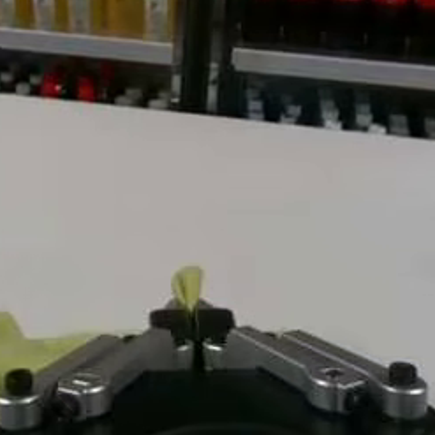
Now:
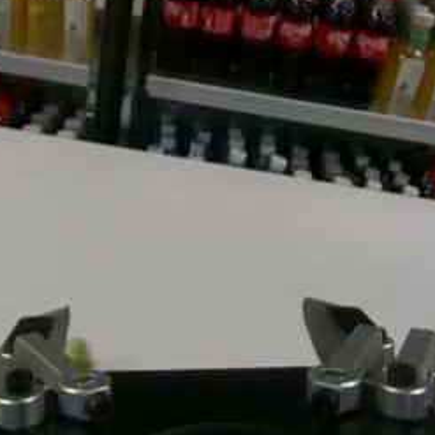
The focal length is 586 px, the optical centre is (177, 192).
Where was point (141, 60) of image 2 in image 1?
[226, 38]
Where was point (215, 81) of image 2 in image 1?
[305, 49]
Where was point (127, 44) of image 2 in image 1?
[211, 22]
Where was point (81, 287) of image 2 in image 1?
[195, 266]
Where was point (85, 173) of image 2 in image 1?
[184, 146]
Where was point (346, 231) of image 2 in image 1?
out of view
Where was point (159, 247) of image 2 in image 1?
[273, 220]
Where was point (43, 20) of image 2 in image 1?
out of view
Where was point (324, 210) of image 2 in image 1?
out of view
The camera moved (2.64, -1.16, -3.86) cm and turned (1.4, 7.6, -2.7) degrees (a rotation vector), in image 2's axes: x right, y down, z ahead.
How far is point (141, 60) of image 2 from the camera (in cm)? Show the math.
Match in image 1: (226, 38)
Lens distortion: small
With the camera's turn undone = (226, 38) rotated by (-1.4, -7.6, 2.7) degrees = (155, 54)
Parallax in x = 155 - 141 = 14 px
Pixels from centre = 155 - 177 = -22 px
Depth = (focal length × move right - pixels from centre × move ahead) / parallax = (586 × 2.64 - (-22) × (-3.86)) / 14 = (1547.04 - 84.92) / 14 = 1462.12 / 14 = 104.4 cm
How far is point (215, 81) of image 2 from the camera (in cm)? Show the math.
Match in image 1: (305, 49)
Lens distortion: small
With the camera's turn undone = (305, 49) rotated by (-1.4, -7.6, 2.7) degrees = (231, 71)
Parallax in x = 231 - 215 = 16 px
Pixels from centre = 231 - 177 = 54 px
Depth = (focal length × move right - pixels from centre × move ahead) / parallax = (586 × 2.64 - 54 × (-3.86)) / 16 = (1547.04 - (-208.44)) / 16 = 1755.48 / 16 = 109.7 cm
